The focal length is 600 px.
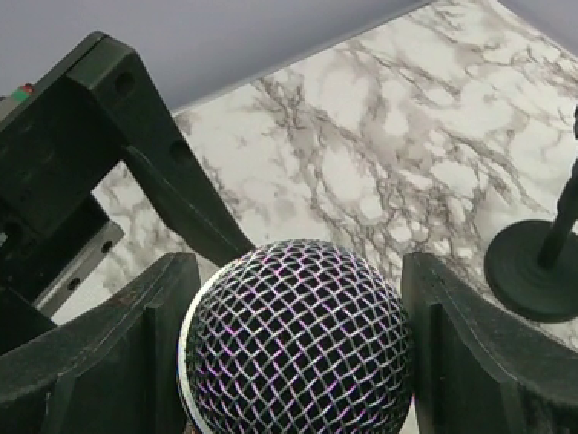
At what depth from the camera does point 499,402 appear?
70 mm

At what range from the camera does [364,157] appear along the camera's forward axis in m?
0.688

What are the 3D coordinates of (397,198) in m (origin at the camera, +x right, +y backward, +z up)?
(0.119, -0.652, 0.020)

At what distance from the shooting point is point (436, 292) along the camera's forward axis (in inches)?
4.40

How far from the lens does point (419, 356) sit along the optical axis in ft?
0.422

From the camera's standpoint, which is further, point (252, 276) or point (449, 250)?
point (449, 250)

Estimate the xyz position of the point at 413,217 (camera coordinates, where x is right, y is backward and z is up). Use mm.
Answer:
(133, -637, 0)

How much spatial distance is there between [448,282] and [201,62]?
0.702 m

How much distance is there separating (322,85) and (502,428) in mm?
720

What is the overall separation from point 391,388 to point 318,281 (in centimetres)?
2.5

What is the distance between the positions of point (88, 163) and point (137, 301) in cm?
11.8

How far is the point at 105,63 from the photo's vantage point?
19.2 centimetres

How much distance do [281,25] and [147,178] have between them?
0.628 m

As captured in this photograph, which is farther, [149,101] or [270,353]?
[149,101]

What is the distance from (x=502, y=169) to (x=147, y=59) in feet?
1.434

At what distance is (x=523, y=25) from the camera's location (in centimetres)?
79.3

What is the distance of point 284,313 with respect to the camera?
0.115 meters

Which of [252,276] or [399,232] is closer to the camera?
[252,276]

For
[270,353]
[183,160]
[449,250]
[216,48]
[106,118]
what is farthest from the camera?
[216,48]

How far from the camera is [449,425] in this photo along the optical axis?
0.100 meters

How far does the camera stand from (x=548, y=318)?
21.75 inches

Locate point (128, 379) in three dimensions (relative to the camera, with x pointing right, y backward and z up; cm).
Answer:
(-2.5, -9.6, -2.5)

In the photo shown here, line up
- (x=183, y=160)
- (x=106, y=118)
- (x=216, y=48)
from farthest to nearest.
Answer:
(x=216, y=48)
(x=183, y=160)
(x=106, y=118)
